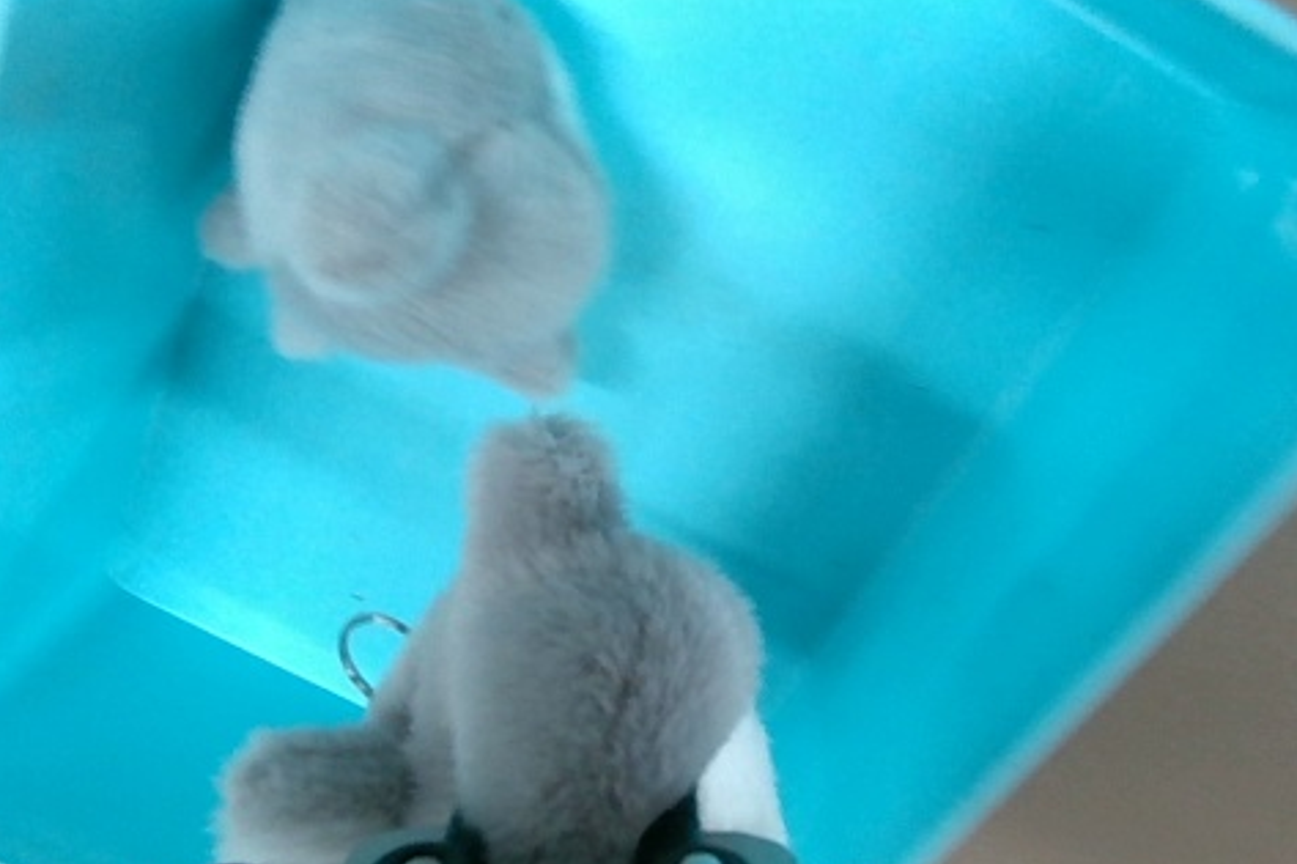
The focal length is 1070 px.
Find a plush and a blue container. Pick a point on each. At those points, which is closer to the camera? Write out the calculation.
Plush: at (415, 201), depth ≈ 19.6 cm
Blue container: at (1037, 256), depth ≈ 27.6 cm
Depths: 19.6 < 27.6
Closer to the camera: plush
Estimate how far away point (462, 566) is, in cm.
15.9
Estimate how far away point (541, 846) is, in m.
0.125
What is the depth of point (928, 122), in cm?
26.5
